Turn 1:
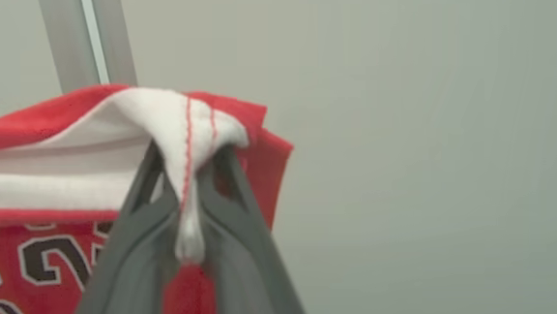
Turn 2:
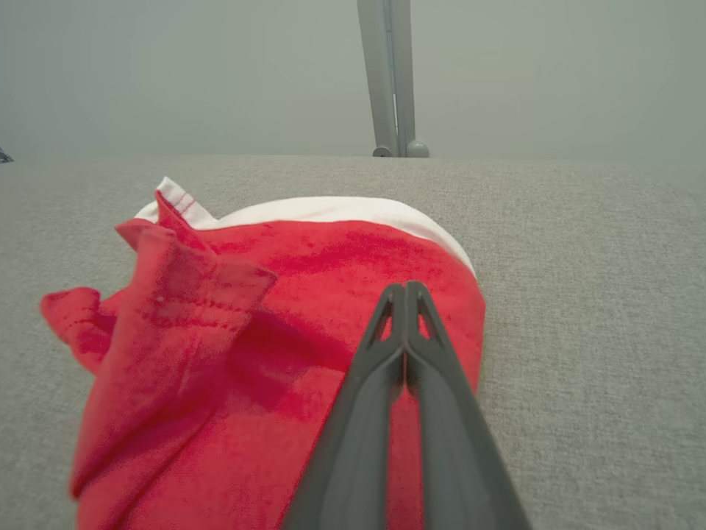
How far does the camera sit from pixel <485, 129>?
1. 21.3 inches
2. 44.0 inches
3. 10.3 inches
1
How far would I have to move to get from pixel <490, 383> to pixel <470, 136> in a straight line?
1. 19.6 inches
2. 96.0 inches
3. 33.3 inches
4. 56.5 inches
1
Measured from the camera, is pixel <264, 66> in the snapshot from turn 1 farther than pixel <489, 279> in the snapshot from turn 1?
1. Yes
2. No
2
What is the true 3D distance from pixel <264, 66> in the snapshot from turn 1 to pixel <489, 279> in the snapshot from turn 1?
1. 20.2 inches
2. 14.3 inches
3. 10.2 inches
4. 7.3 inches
3
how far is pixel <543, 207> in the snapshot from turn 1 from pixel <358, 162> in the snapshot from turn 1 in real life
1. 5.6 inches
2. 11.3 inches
1
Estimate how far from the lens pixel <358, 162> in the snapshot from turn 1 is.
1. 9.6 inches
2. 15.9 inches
2
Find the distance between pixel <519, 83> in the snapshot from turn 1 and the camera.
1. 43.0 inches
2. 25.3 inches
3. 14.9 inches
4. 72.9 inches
3
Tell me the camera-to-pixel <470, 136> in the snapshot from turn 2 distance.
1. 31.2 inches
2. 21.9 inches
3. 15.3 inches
2
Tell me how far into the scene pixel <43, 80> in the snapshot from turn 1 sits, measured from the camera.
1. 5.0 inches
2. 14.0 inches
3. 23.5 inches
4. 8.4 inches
2
